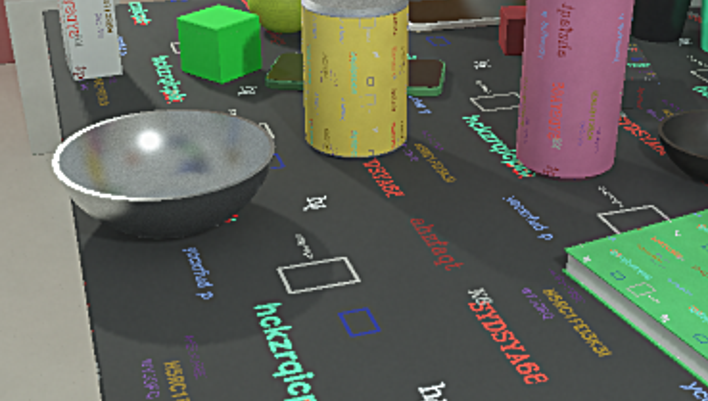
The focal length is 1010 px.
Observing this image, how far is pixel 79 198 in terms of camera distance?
1.937 ft

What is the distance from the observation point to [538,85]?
66.4 centimetres

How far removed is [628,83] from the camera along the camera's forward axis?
79.2cm

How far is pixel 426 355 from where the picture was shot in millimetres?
513

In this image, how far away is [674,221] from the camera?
0.60 meters

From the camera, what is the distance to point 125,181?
2.198 feet

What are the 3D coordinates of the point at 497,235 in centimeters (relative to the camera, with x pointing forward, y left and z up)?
(62.4, -8.9, -2.1)

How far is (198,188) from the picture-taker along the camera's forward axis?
673 mm

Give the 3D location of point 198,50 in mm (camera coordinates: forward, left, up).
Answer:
(857, 130, 125)

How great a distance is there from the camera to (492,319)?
542mm

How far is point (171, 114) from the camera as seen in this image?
68.6cm

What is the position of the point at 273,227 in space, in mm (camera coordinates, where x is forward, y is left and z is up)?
(635, 50, -17)
